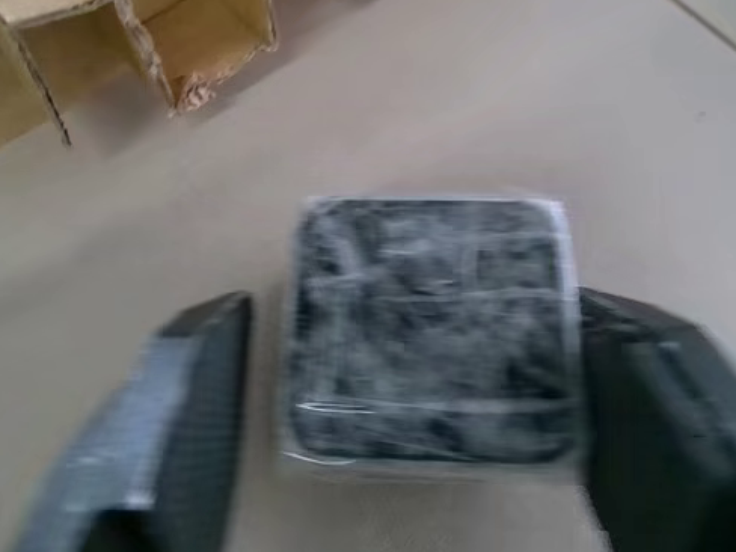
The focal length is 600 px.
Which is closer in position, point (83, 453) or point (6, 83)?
point (83, 453)

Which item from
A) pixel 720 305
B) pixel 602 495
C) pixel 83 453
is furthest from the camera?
pixel 720 305

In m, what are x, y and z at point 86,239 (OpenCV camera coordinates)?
(-0.056, -0.007, 0.115)

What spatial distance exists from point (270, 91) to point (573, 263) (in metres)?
0.074

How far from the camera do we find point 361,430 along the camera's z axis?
3.29 inches

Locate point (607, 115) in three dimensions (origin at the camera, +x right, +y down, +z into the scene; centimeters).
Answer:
(5.2, -3.5, 13.0)

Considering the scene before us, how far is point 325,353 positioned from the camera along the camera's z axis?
3.45 inches

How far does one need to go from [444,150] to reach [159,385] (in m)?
0.079

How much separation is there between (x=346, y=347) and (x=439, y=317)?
1.5cm

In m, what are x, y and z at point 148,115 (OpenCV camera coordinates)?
(-0.048, -0.035, 0.128)

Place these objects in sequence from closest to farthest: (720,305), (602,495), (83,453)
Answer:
(83,453), (602,495), (720,305)

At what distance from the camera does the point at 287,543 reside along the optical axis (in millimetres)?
88

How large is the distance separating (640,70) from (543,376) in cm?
8.8

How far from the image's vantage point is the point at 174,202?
119 mm

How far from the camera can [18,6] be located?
0.096 meters

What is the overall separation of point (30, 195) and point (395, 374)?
87mm

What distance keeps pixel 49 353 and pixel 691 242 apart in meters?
0.122

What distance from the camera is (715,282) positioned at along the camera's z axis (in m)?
0.112

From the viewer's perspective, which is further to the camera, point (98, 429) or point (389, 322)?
point (389, 322)

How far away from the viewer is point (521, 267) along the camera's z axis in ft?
0.305

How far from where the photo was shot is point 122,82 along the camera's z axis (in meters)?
0.131

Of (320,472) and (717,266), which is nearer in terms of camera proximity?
(320,472)

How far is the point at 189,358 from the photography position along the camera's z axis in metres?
0.079
